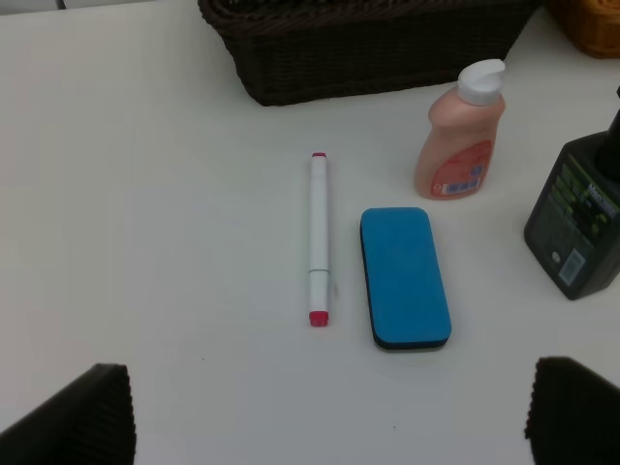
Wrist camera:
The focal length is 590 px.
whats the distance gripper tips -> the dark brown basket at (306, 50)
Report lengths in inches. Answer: approximately 15.8 inches
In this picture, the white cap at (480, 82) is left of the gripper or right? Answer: right
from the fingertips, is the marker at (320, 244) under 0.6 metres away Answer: yes
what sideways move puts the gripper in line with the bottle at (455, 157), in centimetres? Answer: 10.4 centimetres to the right
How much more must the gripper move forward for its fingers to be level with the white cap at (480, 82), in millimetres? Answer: approximately 302 millimetres
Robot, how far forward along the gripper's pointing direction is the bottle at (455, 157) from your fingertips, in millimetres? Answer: approximately 327 millimetres
